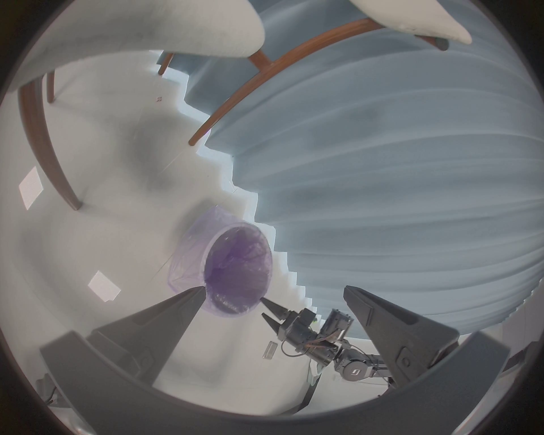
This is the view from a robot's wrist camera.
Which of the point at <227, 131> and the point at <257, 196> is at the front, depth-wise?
The point at <227, 131>

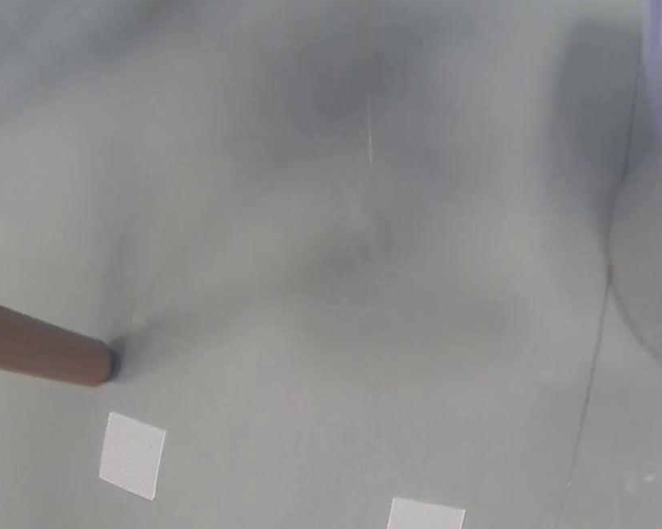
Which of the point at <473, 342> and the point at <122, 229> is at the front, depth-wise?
The point at <473, 342>

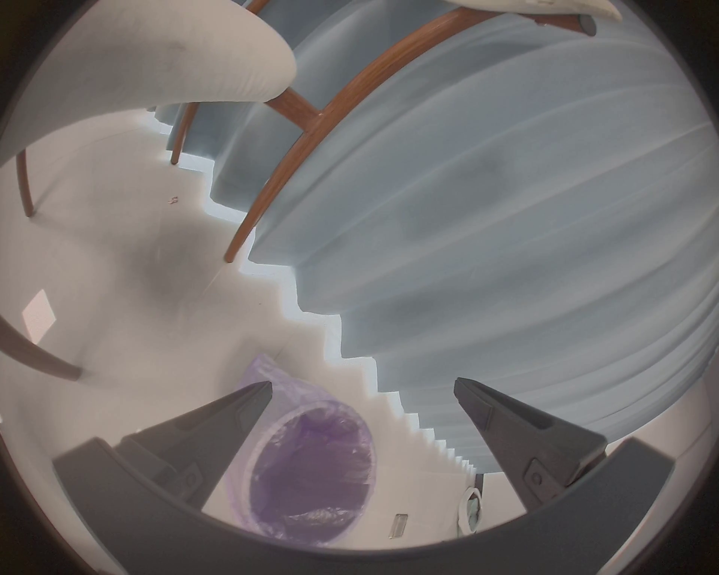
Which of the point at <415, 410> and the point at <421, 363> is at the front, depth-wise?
The point at <421, 363>

